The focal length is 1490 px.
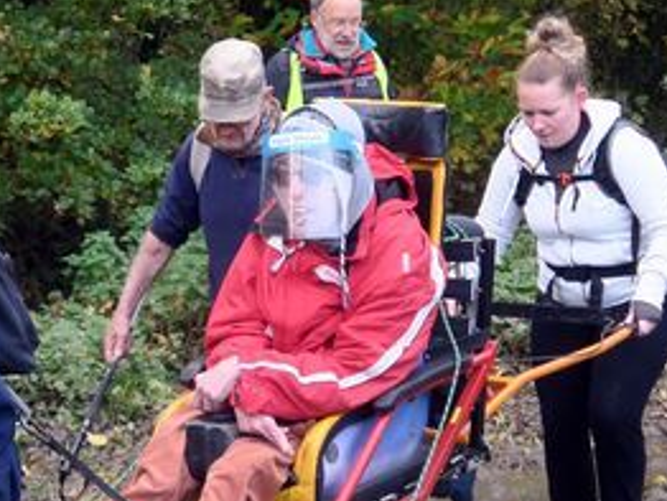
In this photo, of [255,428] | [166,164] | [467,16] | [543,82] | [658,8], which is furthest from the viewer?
[658,8]

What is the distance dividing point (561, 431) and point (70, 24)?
6.85 meters

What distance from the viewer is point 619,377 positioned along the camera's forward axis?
5.71 m

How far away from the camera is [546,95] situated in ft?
18.1

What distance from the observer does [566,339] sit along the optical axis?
5945mm

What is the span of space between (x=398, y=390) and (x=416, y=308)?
0.28m

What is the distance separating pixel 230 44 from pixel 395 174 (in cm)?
75

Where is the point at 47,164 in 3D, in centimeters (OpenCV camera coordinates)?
(-213, -64, 1116)

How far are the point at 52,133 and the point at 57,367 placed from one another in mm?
2702

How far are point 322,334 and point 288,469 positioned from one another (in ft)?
1.76

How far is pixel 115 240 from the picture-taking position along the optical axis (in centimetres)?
1172

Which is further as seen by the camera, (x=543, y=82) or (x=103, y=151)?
(x=103, y=151)

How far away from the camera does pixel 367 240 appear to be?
4857 mm

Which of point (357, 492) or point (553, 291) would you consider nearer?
point (357, 492)

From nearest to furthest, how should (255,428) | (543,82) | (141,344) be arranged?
(255,428)
(543,82)
(141,344)

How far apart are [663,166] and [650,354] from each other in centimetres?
72

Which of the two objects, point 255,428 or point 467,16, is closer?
point 255,428

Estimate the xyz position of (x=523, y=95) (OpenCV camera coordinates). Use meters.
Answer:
(0.71, -0.58, 5.58)

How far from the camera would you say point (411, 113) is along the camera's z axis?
5.55m

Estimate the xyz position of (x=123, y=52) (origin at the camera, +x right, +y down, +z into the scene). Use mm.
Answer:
(-1682, -1587, 12045)

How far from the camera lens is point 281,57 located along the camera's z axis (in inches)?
326

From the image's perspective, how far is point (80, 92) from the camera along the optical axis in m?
11.7

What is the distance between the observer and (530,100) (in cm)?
554
